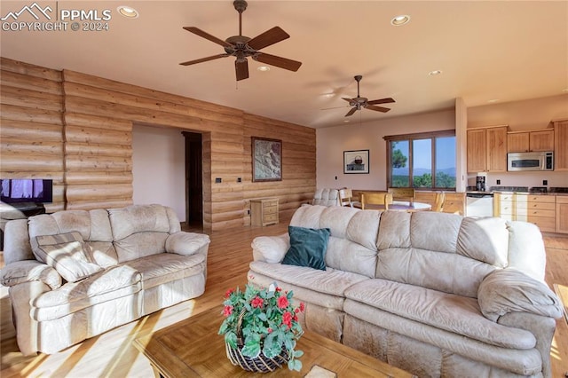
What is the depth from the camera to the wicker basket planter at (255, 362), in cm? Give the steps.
Opposite edges: (227, 357), (288, 361)
True size parallel to the image plane ≈ 29.1 cm
Size in the image = √((288 - 227)² + (361 - 357)²) = 61 px
Focal length ≈ 290 px
Distance from the camera = focal length · true size / size in the image = 290 · 29.1 / 61 = 138.3 cm
